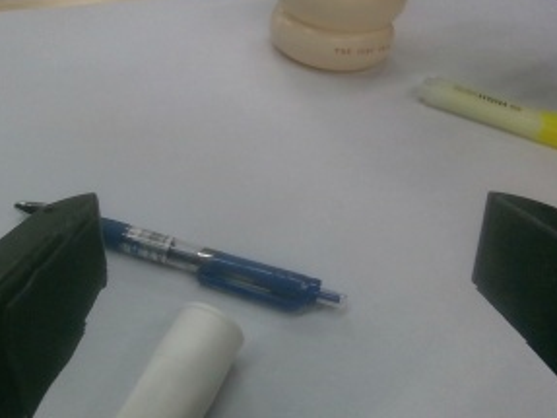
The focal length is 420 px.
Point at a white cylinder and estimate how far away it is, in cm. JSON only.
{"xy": [183, 364], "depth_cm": 12.9}
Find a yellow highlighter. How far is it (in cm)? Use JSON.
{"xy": [517, 119], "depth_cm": 28.2}
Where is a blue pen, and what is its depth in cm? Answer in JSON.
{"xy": [216, 267], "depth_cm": 17.4}
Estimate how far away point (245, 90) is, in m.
0.300
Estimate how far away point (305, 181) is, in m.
0.232
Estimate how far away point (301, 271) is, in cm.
18.7
